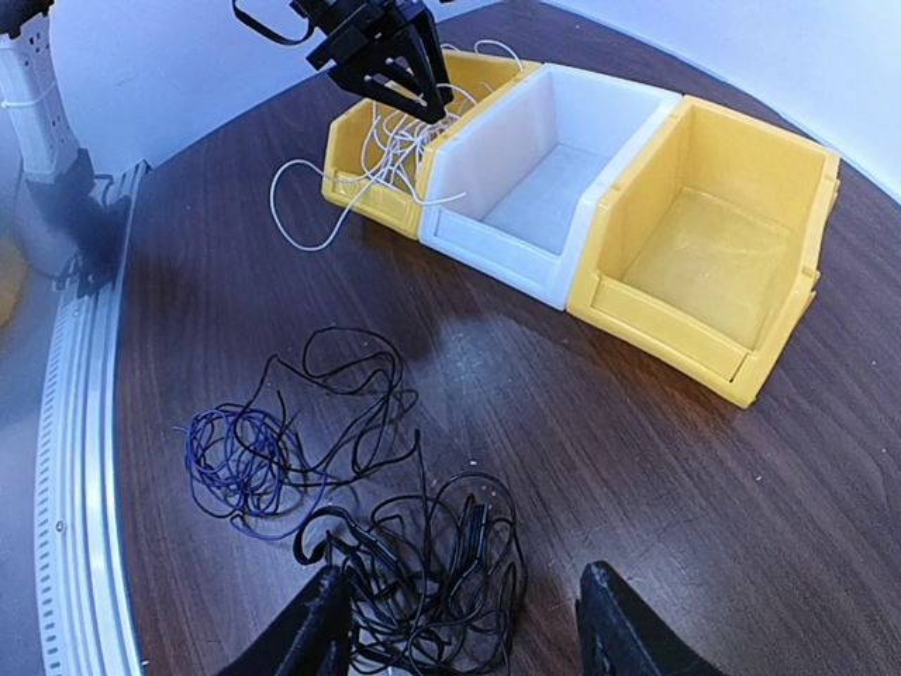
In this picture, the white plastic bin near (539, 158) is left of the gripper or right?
Right

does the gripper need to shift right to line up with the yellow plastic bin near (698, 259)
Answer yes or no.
Yes

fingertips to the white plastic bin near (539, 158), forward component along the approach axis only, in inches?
~14in

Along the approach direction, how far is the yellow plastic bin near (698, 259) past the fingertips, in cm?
~23cm

